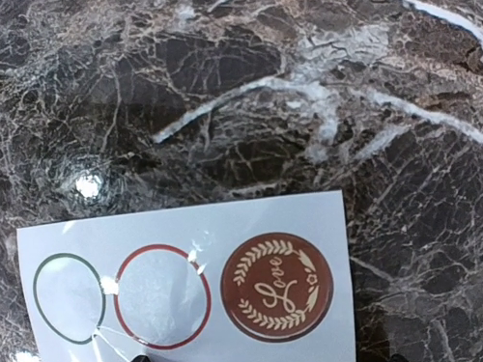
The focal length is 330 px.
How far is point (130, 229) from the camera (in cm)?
9.7
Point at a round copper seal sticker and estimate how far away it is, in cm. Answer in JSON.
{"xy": [277, 283], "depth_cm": 9.6}
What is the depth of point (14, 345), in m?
0.099
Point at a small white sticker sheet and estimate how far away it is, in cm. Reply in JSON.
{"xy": [232, 292], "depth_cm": 9.6}
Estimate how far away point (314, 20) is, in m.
0.096
